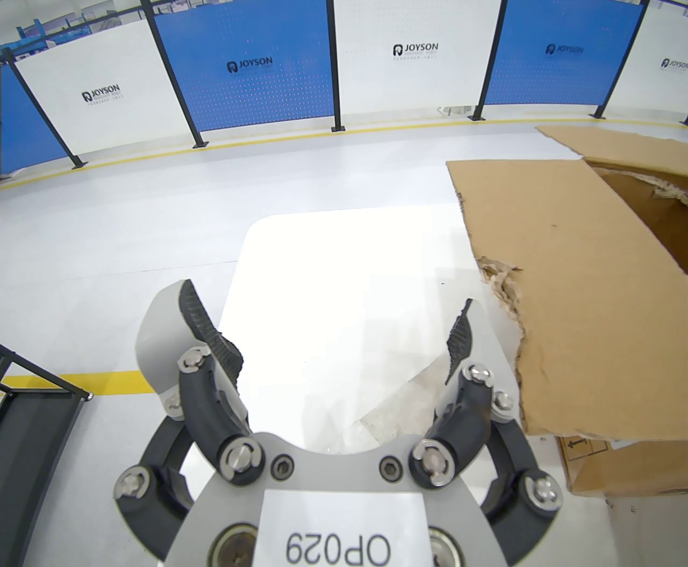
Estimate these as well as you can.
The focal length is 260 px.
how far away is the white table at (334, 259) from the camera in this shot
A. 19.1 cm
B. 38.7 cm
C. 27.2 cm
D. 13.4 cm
B
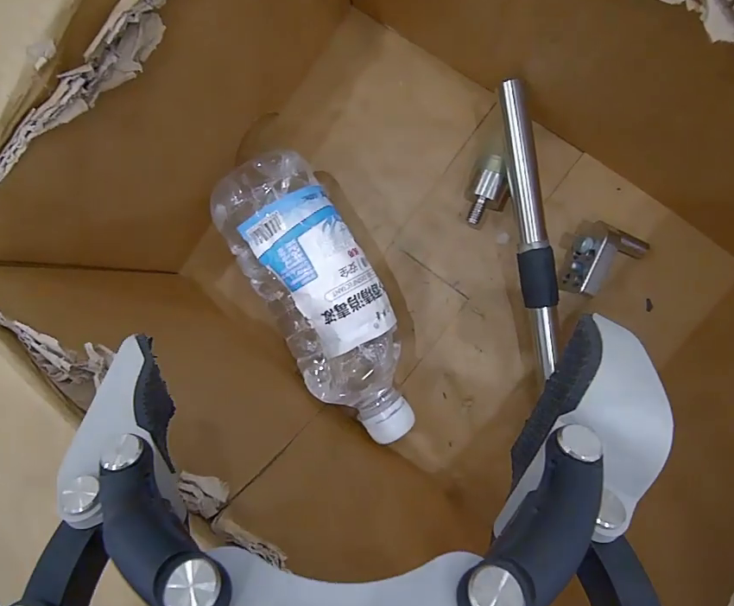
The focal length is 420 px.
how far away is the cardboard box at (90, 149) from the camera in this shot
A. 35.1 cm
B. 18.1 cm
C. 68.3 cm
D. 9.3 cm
B
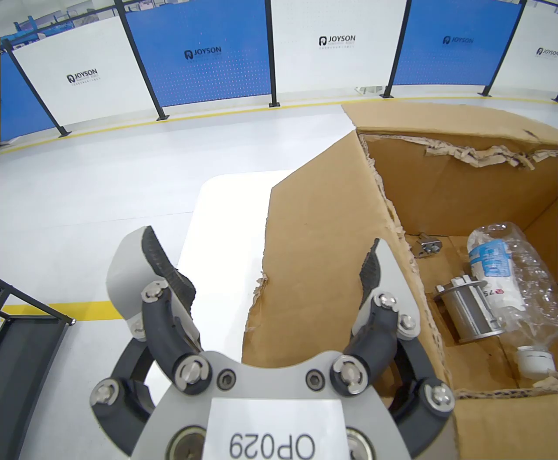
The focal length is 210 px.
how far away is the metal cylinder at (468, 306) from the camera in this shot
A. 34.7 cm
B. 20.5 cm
B
